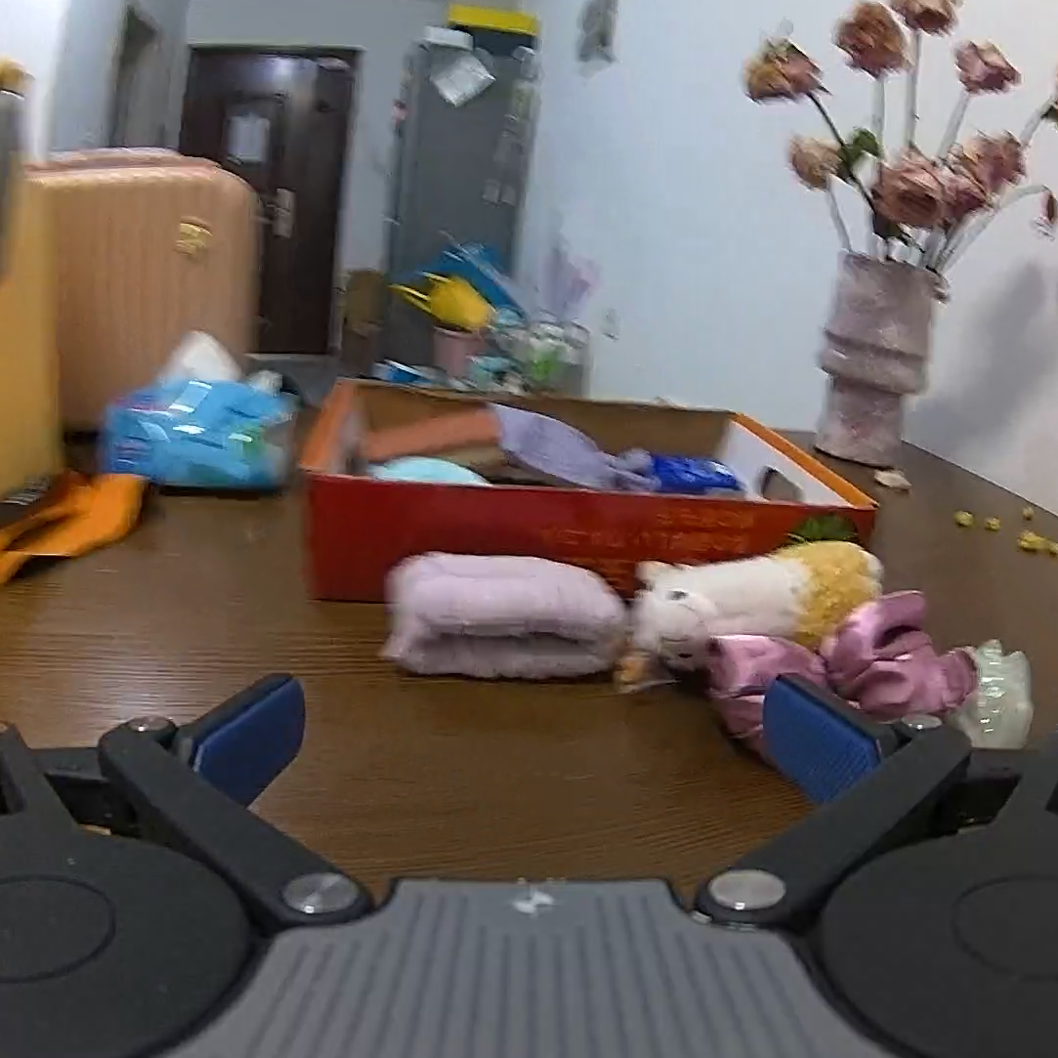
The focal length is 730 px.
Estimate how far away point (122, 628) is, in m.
0.32
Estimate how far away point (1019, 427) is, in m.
0.79
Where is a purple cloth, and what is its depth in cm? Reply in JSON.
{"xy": [478, 617], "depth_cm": 31.6}
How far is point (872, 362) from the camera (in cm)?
75.6
